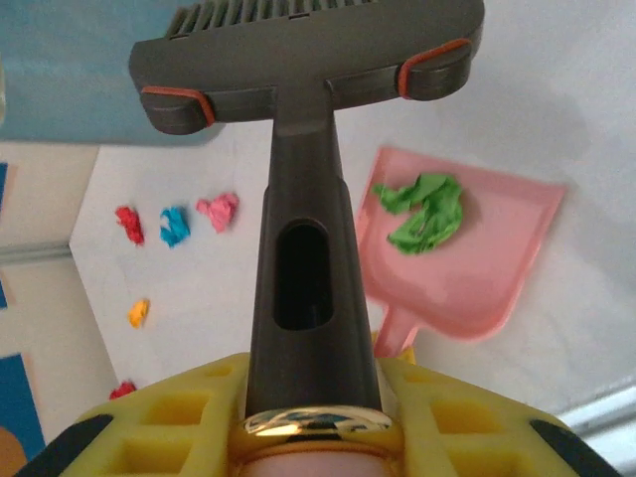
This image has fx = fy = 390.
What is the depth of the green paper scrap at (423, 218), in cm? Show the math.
Real span ≈ 5.3 cm
Opposite edges: (415, 182), (430, 249)
Span in pixels = √((430 − 415)² + (249 − 182)²) = 69 px
Depth = focal length × real span / span in pixels = 390 × 5.3 / 69 = 30.0 cm
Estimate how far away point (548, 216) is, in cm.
26.1
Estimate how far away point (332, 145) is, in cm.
11.4
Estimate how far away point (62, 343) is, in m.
0.841
